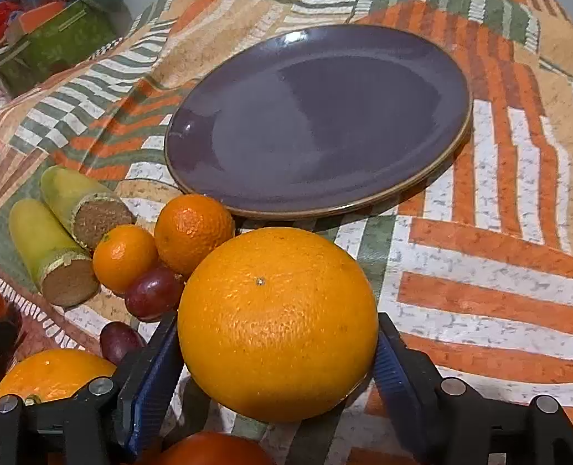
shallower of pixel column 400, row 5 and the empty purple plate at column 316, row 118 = The empty purple plate at column 316, row 118
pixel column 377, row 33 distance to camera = 8.5 inches
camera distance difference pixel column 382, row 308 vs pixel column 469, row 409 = 2.5 inches
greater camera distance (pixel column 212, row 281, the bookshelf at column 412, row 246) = Not in the image
